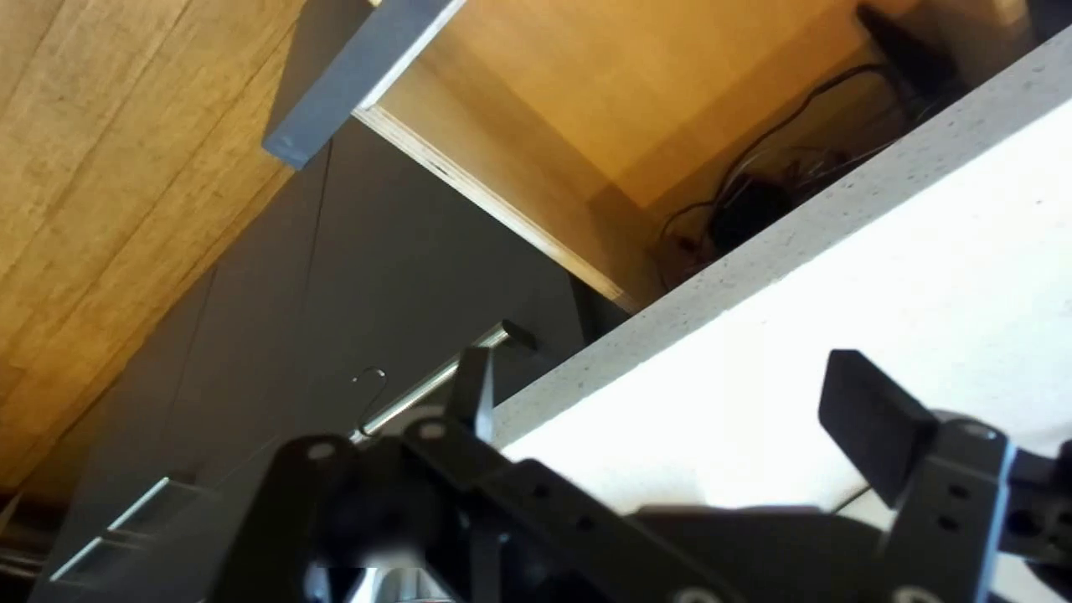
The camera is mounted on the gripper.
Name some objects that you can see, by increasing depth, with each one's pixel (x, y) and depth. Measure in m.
- black plastic part: [930, 73]; 0.379 m
- open wooden drawer: [579, 127]; 0.417 m
- black plastic part: [756, 203]; 0.460 m
- dark gray cabinet: [366, 273]; 0.717 m

